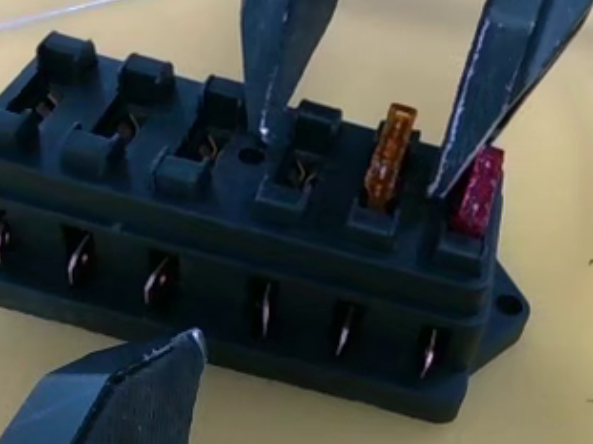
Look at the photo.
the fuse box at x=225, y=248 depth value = 13.5 centimetres.
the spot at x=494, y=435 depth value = 13.6 centimetres.
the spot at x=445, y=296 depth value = 12.7 centimetres.
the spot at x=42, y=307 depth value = 15.0 centimetres.
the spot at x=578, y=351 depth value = 14.8 centimetres.
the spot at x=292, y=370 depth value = 14.0 centimetres.
